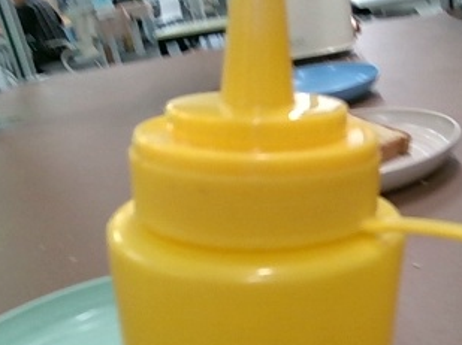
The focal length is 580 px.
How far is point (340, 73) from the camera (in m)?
0.82
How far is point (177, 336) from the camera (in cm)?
8.3
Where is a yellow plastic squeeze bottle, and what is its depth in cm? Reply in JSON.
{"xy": [254, 287], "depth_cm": 7.9}
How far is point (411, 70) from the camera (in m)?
0.87
